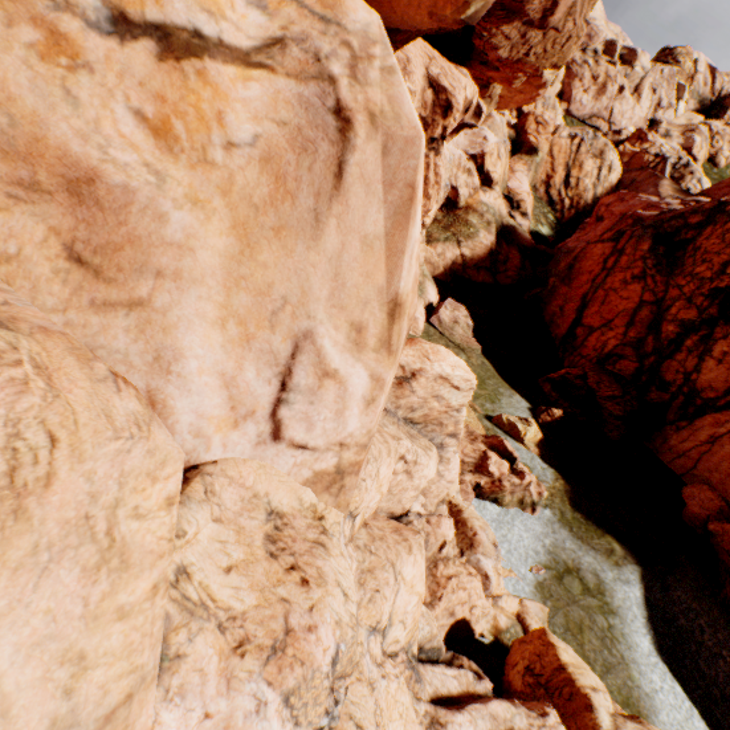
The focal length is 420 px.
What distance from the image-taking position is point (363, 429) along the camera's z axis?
4556 mm

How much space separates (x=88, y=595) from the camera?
2.01m

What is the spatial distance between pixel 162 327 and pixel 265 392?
1.10 m

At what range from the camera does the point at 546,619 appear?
13.0 m

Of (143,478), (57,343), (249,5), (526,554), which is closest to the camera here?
(143,478)

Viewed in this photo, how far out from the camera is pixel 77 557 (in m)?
2.05

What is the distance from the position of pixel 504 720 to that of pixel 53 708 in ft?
20.9

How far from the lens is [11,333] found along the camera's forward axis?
2656 mm

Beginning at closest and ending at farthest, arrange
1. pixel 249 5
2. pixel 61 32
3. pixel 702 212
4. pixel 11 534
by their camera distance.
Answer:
1. pixel 11 534
2. pixel 61 32
3. pixel 249 5
4. pixel 702 212

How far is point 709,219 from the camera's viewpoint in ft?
78.6

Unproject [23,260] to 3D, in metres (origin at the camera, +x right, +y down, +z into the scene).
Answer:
(-3.02, -0.92, 3.61)

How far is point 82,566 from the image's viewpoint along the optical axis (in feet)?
6.72

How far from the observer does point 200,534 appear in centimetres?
350

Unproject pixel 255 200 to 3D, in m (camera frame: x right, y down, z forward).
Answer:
(-1.02, -1.50, 3.89)

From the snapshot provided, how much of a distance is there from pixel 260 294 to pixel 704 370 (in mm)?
25127

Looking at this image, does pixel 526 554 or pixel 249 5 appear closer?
pixel 249 5

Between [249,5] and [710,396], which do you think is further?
[710,396]

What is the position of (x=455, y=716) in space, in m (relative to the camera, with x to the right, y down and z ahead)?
(1.17, 4.62, 5.50)

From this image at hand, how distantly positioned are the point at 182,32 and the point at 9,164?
186 centimetres

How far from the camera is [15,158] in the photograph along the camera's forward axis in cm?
352

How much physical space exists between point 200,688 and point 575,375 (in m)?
24.4

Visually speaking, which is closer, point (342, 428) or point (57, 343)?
point (57, 343)

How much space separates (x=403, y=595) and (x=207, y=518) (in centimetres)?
332
